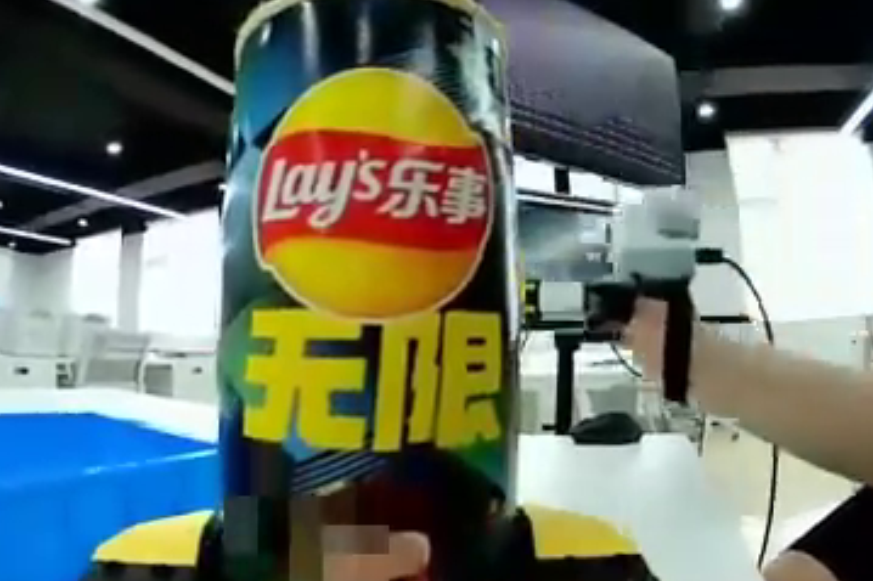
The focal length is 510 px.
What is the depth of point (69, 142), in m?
4.344
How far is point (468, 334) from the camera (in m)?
0.077
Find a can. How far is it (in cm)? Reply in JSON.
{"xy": [368, 220], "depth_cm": 7.7}
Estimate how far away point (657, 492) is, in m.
0.350
